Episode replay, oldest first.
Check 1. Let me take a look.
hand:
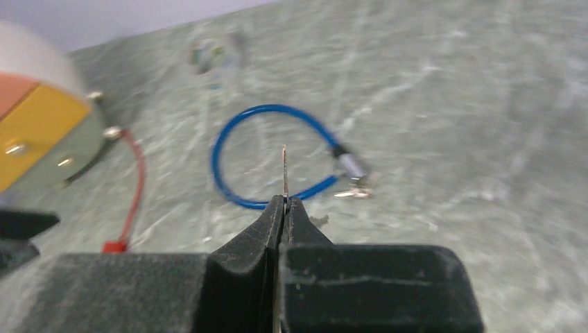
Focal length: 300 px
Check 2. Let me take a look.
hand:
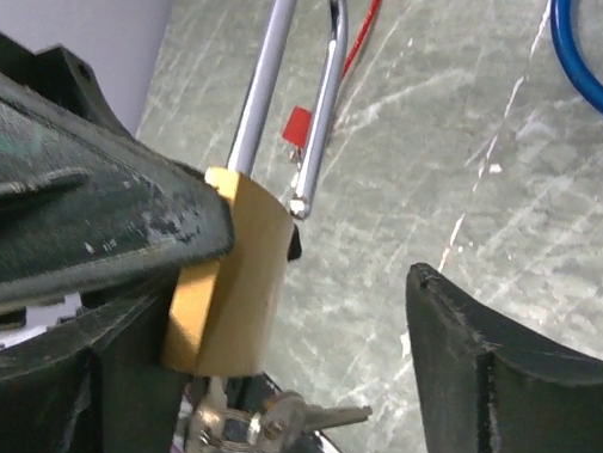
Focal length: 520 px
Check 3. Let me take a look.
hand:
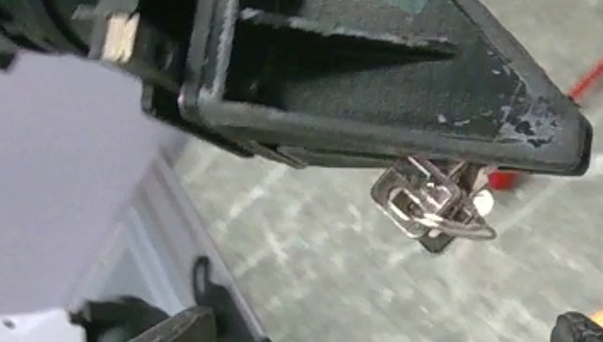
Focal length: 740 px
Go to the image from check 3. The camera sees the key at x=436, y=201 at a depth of 171 millimetres.
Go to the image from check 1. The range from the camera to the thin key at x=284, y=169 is 456 millimetres.
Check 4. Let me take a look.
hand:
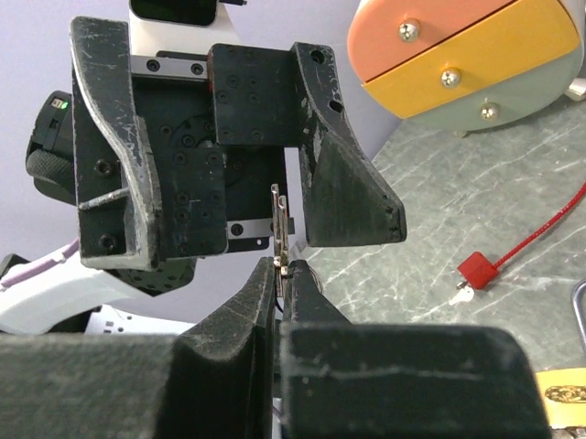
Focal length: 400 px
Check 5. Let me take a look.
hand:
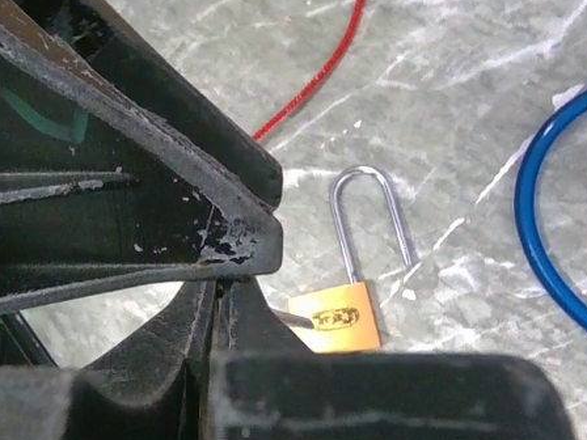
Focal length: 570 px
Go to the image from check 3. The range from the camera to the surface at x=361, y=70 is 168 millimetres.
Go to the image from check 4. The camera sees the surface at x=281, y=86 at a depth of 198 millimetres.
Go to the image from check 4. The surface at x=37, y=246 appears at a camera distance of 688 millimetres.
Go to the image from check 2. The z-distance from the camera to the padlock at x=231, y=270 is 118 millimetres.
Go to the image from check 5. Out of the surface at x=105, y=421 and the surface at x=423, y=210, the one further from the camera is the surface at x=423, y=210.
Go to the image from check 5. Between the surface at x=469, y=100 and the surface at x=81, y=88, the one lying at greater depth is the surface at x=469, y=100.
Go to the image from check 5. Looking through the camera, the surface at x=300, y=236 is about 429 millimetres away.
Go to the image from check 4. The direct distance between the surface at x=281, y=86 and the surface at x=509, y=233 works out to 370 millimetres.
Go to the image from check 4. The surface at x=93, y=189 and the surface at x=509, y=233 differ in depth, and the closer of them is the surface at x=93, y=189.
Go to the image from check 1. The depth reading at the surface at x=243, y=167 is 492 millimetres.
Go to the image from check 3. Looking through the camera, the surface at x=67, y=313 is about 500 millimetres away.
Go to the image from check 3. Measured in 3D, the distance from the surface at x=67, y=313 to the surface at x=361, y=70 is 387 millimetres.
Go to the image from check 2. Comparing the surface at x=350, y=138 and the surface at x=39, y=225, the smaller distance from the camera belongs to the surface at x=39, y=225.
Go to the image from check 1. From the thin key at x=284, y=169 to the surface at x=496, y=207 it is 282 millimetres.
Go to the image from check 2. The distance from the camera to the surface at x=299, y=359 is 469 millimetres.
